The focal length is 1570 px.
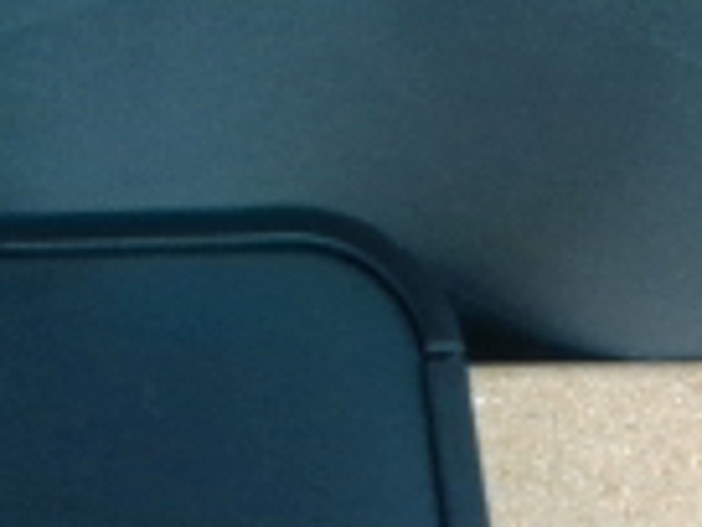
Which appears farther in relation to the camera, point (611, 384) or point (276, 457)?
point (611, 384)

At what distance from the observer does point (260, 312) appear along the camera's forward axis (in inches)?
7.26

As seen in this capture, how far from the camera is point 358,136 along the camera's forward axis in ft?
1.308

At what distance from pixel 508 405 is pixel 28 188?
0.191m

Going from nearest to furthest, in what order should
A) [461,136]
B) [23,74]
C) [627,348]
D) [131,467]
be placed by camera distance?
[131,467]
[23,74]
[461,136]
[627,348]

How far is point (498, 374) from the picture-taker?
51.9 centimetres

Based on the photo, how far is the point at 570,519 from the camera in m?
0.502

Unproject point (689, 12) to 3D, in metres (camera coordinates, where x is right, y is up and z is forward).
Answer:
(0.069, 0.051, 0.330)

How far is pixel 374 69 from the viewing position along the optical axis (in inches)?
14.55

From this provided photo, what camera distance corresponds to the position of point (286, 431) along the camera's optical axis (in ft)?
0.587

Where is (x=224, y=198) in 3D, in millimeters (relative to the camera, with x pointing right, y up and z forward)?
(-34, 17, 420)

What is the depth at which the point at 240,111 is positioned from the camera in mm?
379

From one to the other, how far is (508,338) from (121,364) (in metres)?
0.348

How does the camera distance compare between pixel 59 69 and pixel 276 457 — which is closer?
pixel 276 457

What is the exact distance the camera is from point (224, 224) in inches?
7.37

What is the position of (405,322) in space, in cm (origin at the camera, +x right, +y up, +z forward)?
(0.6, -0.7, 18.7)

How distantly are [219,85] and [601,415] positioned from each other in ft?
0.685

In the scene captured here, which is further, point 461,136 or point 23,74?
point 461,136

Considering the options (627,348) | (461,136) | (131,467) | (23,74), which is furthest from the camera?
(627,348)

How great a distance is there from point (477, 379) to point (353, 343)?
0.335 metres

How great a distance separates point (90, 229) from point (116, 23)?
15.6cm

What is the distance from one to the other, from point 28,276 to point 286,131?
0.705 feet

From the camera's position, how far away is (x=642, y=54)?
0.350 meters
